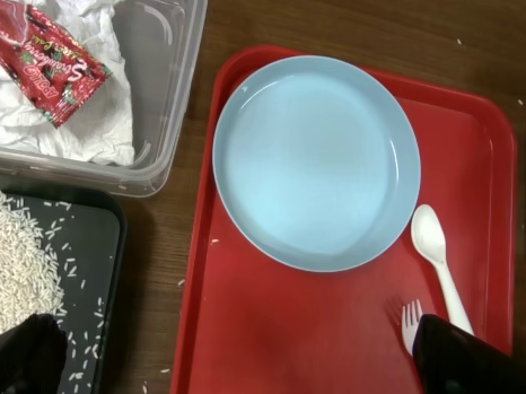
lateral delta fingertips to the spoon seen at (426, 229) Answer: 6.6 in right
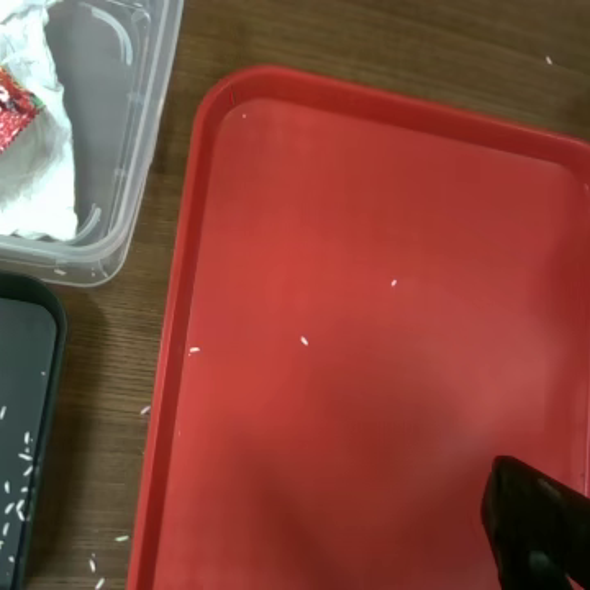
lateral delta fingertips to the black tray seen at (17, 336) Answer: 4.5 in left
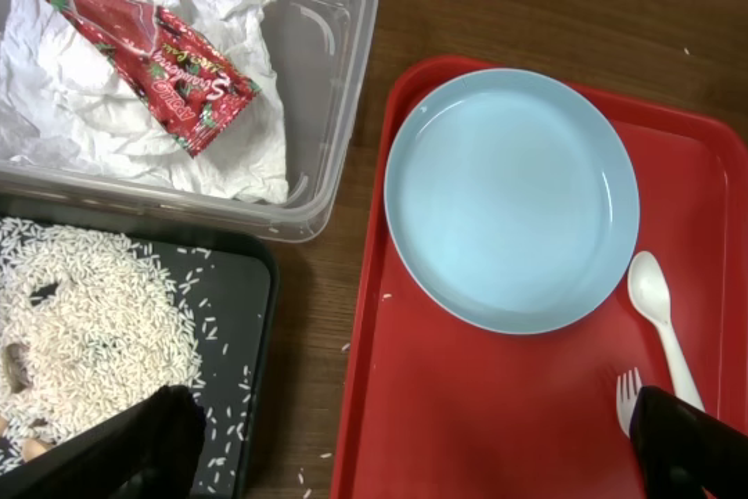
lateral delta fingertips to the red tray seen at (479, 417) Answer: 1.7 in right
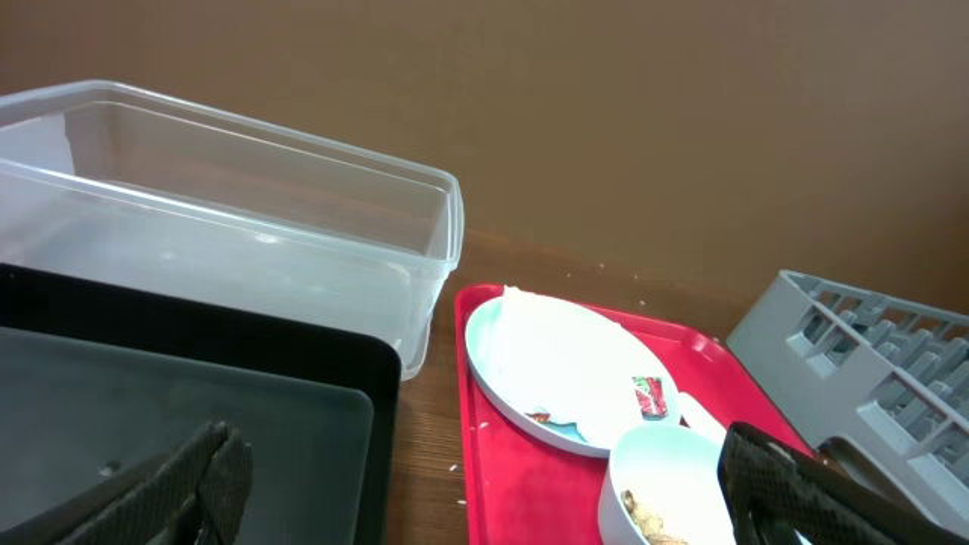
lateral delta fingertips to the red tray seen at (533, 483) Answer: 1.2 in right
